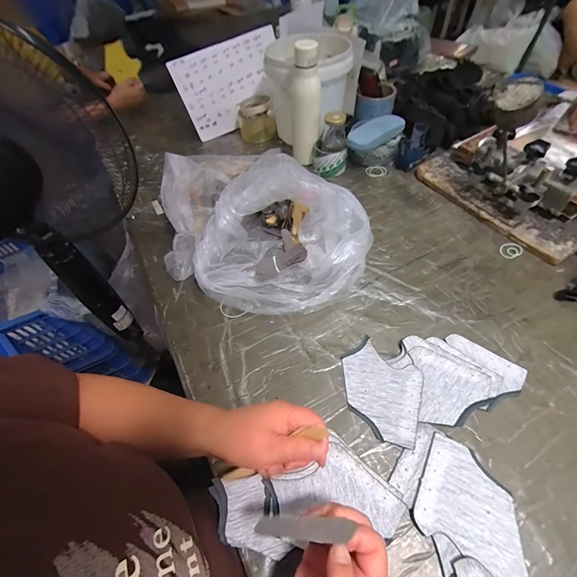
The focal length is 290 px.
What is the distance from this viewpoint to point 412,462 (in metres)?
0.351

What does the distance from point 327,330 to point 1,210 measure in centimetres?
52.0

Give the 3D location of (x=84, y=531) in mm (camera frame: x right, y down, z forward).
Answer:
(-134, 160, 190)

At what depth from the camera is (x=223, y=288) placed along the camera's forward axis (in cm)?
49.8

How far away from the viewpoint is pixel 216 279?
52.8 cm

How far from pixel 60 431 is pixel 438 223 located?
66.6 centimetres

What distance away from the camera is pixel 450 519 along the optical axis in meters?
0.315

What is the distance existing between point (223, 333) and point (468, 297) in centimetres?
41.3

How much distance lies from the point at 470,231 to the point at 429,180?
0.160 metres

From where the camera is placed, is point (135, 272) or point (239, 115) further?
point (239, 115)

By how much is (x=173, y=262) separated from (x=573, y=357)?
0.661 meters

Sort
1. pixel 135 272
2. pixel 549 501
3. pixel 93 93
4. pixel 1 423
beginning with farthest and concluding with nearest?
pixel 135 272
pixel 93 93
pixel 549 501
pixel 1 423

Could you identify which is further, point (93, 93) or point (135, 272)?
point (135, 272)

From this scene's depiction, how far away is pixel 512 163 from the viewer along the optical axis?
555mm

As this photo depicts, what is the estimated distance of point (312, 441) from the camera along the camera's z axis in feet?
0.933

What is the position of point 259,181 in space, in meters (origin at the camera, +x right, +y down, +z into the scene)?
(-0.052, -0.190, 0.511)

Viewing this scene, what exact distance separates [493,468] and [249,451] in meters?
0.294

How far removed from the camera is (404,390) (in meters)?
0.394

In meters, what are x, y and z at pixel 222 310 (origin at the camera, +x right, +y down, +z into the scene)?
(-0.113, 0.038, 0.493)

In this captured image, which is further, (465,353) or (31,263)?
(31,263)

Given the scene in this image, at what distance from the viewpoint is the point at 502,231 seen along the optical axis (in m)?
0.559

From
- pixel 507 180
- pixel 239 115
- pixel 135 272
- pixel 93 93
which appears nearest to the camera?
pixel 93 93

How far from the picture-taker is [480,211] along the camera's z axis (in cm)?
58.9
